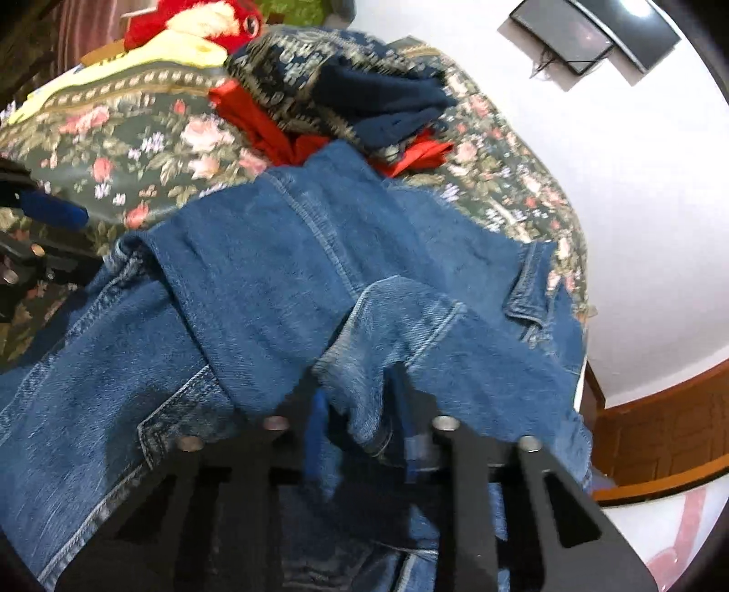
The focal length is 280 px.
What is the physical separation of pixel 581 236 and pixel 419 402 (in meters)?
0.628

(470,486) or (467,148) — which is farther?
(467,148)

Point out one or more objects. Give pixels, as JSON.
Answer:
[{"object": "jacket", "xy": [274, 255]}]

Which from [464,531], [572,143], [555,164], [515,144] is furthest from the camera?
[555,164]

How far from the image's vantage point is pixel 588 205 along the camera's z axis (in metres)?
0.931

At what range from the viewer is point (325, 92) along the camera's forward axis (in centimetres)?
22.1

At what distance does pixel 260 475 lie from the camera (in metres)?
0.056

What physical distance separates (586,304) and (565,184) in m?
0.882

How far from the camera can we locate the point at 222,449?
6.4 centimetres

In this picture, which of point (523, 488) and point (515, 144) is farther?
point (515, 144)

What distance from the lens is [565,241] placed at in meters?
0.408

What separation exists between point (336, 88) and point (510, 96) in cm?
116.8

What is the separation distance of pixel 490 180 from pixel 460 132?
99mm

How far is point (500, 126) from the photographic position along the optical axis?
1.530 ft

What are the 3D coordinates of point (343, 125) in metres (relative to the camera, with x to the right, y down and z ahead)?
(-0.012, -0.178, 0.245)

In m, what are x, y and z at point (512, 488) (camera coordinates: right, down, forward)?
(0.044, 0.052, 0.056)

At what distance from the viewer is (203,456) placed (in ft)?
0.197

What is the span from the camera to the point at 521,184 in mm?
446
